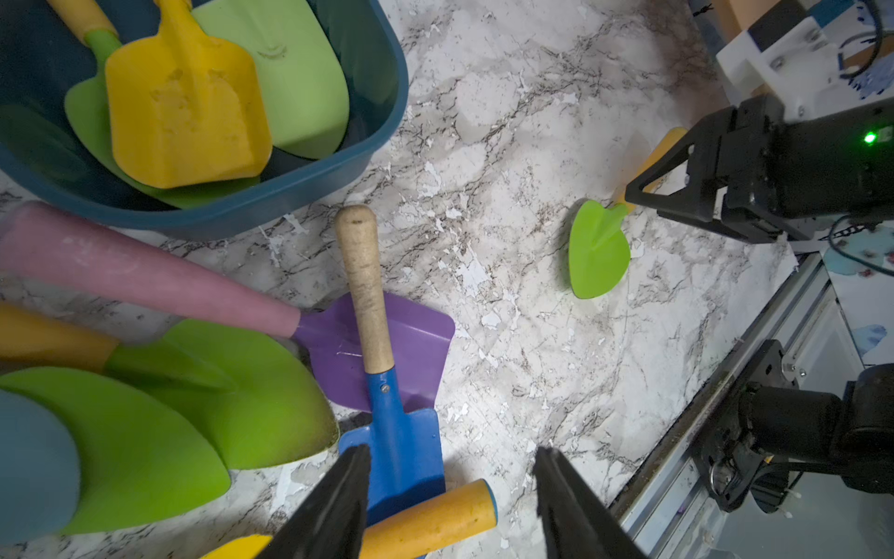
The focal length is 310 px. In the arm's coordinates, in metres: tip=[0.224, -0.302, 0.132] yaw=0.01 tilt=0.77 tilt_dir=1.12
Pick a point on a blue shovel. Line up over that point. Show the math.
Blue shovel: pixel (406, 455)
Going straight down, the gripper lands at: (382, 410)
Offset right in the picture ≈ 0.018 m
Offset up in the picture ≈ -0.027 m
Picture right, in the arm's axes = (cos(yaw), sin(yaw)) = (cos(0.01), sin(0.01)) = (1.000, 0.010)
Picture up, in the arm's axes = (-sin(yaw), cos(yaw)) = (-0.010, 1.000)
Move = offset right × picture right + offset up × picture up = 0.018 × (1.000, 0.010) + (-0.027) × (-0.010, 1.000) = (0.018, -0.027) m
New position = tip + move = (0.224, -0.302) + (0.018, -0.027) = (0.242, -0.329) m
Length of the move = √(0.018² + (-0.027)²) = 0.032 m
Lined up to begin with (within 0.02 m)? 0.032 ≥ 0.02, so no
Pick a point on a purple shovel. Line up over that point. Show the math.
Purple shovel: pixel (420, 348)
Going straight down, the gripper lands at: (382, 410)
Offset right in the picture ≈ 0.026 m
Offset up in the picture ≈ 0.034 m
Picture right, in the arm's axes = (cos(yaw), sin(yaw)) = (cos(0.01), sin(0.01)) = (1.000, 0.010)
Picture up, in the arm's axes = (-sin(yaw), cos(yaw)) = (-0.010, 1.000)
Move = offset right × picture right + offset up × picture up = 0.026 × (1.000, 0.010) + 0.034 × (-0.010, 1.000) = (0.026, 0.034) m
New position = tip + move = (0.224, -0.302) + (0.026, 0.034) = (0.250, -0.268) m
Length of the move = √(0.026² + 0.034²) = 0.043 m
Lined up to begin with (within 0.02 m)? 0.043 ≥ 0.02, so no
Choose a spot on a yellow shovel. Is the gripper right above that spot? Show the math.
Yellow shovel: pixel (189, 105)
Going straight down, the gripper lands at: (382, 410)
Offset right in the picture ≈ -0.114 m
Offset up in the picture ≈ 0.156 m
Picture right, in the arm's axes = (cos(yaw), sin(yaw)) = (cos(0.01), sin(0.01)) = (1.000, 0.010)
Picture up, in the arm's axes = (-sin(yaw), cos(yaw)) = (-0.010, 1.000)
Move = offset right × picture right + offset up × picture up = -0.114 × (1.000, 0.010) + 0.156 × (-0.010, 1.000) = (-0.116, 0.155) m
New position = tip + move = (0.224, -0.302) + (-0.116, 0.155) = (0.108, -0.147) m
Length of the move = √((-0.116)² + 0.155²) = 0.194 m
Lined up (within 0.02 m)? 0.194 ≥ 0.02, so no
